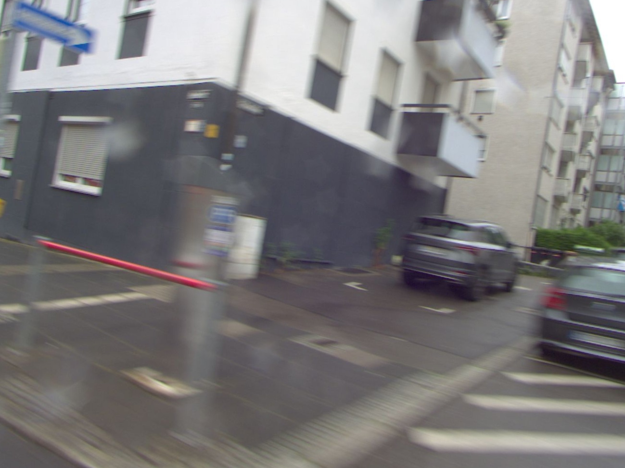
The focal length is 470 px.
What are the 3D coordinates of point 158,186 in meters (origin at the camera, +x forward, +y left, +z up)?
(8.55, 2.71, 0.80)

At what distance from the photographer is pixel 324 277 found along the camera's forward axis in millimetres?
10046

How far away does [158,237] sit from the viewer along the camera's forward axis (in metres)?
8.33

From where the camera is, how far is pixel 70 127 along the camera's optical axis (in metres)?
10.8

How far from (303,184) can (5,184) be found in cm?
815

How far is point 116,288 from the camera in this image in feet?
23.3

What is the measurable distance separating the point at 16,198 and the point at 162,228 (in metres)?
6.12

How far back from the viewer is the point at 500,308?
9.34 metres

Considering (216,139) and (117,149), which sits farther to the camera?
(117,149)

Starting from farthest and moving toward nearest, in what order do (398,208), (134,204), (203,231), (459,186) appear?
(459,186) > (398,208) > (134,204) > (203,231)

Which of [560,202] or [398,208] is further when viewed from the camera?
[560,202]

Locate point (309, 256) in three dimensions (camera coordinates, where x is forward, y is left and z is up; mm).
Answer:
(10315, 60, -468)

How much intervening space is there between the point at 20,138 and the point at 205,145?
7242mm

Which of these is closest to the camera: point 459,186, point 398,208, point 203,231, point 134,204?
point 203,231

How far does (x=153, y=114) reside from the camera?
28.9 ft

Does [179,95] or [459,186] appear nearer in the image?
[179,95]

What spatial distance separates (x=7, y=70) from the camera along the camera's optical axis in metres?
5.11

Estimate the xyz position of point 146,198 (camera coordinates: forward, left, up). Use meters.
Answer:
(8.69, 2.96, 0.61)

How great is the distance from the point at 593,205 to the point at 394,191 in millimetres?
32160

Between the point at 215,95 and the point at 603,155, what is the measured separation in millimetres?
40887

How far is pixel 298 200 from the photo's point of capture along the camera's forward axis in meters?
9.75

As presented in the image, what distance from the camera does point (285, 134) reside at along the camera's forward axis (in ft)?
30.3

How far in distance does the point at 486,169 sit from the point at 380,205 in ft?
52.9
